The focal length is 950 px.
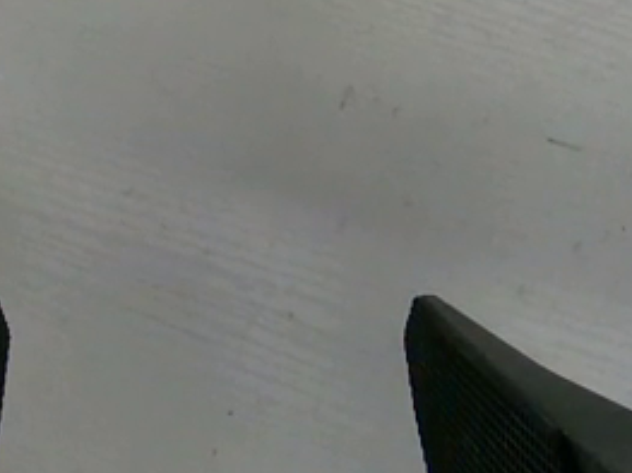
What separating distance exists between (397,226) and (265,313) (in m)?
0.048

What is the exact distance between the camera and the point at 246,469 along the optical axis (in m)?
0.303

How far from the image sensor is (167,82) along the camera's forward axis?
11.07 inches

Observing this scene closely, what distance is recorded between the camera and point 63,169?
28.8 cm

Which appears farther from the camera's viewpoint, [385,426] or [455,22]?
[385,426]

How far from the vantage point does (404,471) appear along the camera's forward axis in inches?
11.77

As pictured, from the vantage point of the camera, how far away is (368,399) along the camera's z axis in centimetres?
29.6

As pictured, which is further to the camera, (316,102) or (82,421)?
(82,421)

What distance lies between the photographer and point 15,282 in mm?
296

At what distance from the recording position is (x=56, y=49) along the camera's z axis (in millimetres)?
281

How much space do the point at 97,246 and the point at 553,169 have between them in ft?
0.455

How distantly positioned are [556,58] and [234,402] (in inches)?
5.55

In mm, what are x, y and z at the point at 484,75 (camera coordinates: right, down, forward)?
(48, -46, 275)

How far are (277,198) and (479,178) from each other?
59mm

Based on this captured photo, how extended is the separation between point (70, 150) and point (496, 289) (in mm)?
135

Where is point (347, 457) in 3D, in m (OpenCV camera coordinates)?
(0.009, 0.068, 0.299)

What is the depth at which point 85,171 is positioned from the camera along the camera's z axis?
288mm

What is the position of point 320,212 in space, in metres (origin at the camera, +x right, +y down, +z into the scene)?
(0.001, -0.007, 0.286)

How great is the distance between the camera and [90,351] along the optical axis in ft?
0.981

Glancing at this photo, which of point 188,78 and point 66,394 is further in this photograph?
point 66,394

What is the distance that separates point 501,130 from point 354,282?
0.202ft
